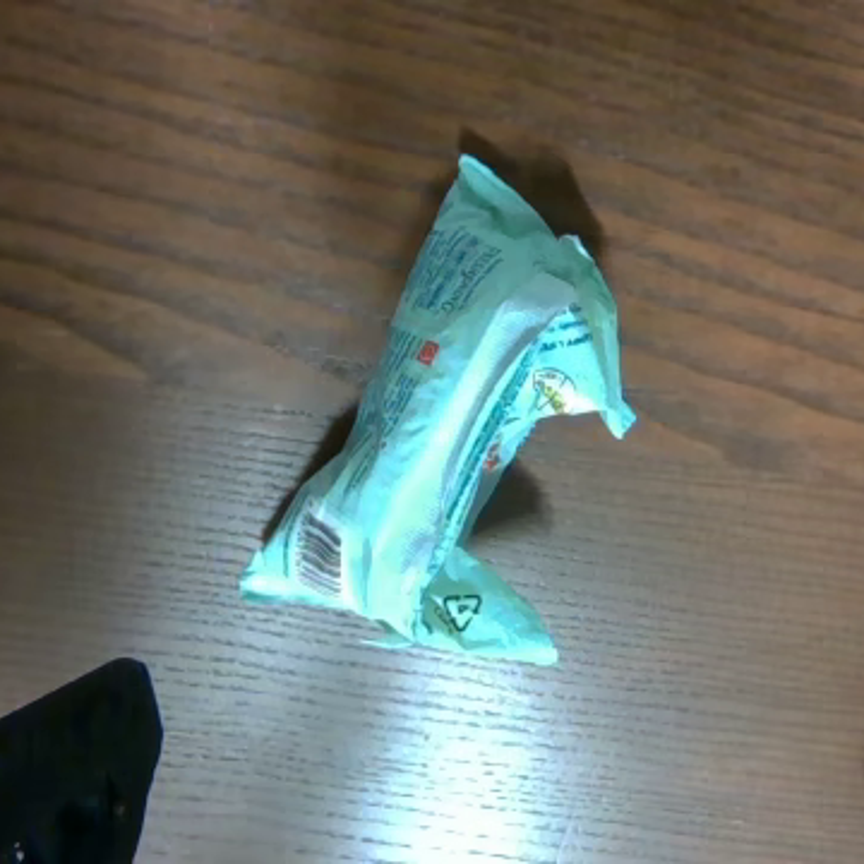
Identify whether the end effector should move up or down in the wrist image to point at the green packet. Return JSON.
Answer:
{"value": "up"}
Is the barcode @ <315, 536> to the gripper's left or to its right? Return JSON.
Answer:
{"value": "left"}
Depth of the green packet from the viewer (centimeters)? Round it. Return JSON.
Answer:
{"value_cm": 17}
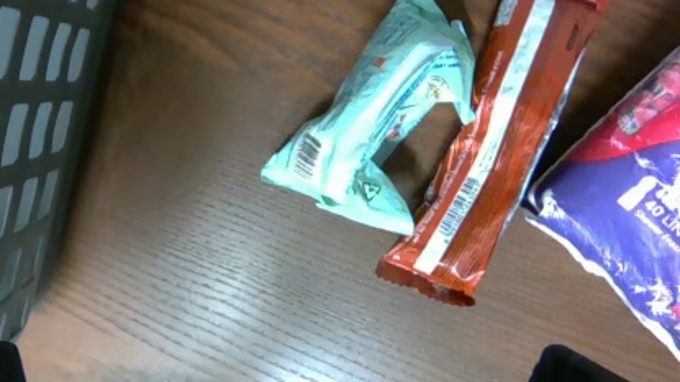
Identify whether the end effector should move up or down in the wrist image to point at the green packet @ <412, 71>. Return JSON.
Answer:
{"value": "up"}
Is the green packet to the gripper's left or to its right? Return JSON.
Answer:
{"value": "right"}
Depth of the barcode @ <310, 145> from the viewer (centimeters)? Round it. Return JSON.
Answer:
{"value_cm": 26}
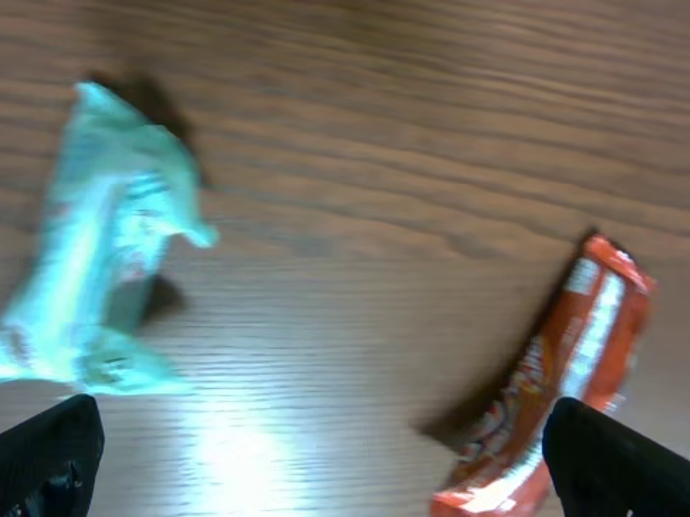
Is the packet @ <580, 354> to the gripper's left or to its right? Return JSON.
Answer:
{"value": "right"}
Depth of the packet @ <580, 354> from the viewer (centimeters)? Round it. Return JSON.
Answer:
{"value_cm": 24}
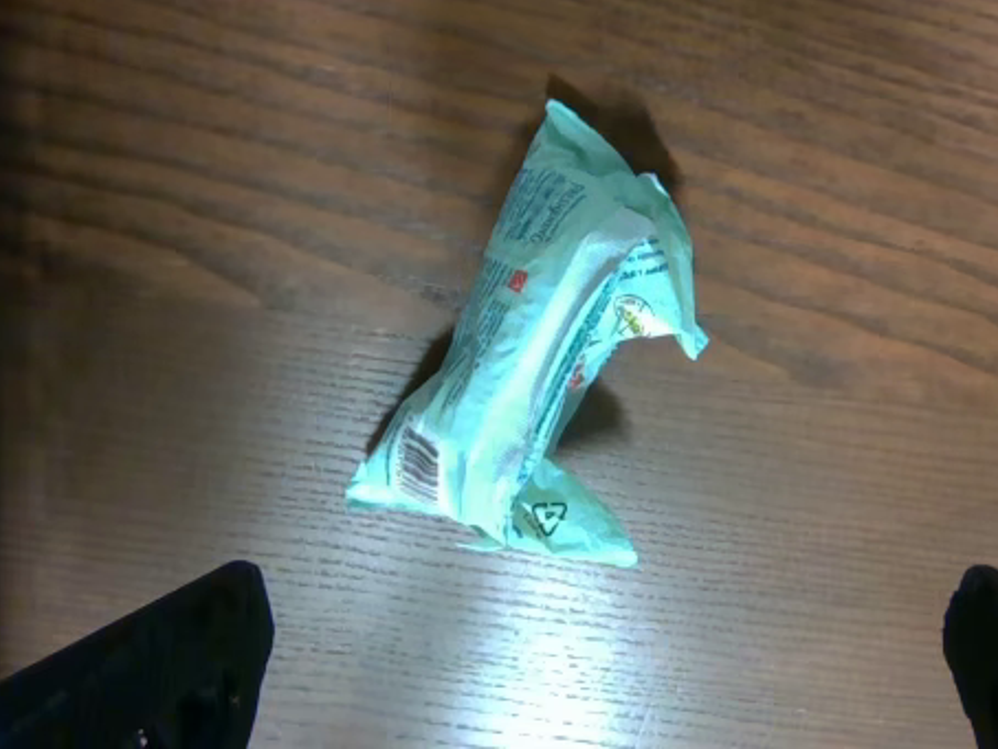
Is the barcode to the gripper's left or to its right? Return JSON.
Answer:
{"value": "left"}
Depth of the barcode from the viewer (centimeters)? Round it. Return JSON.
Answer:
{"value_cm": 18}
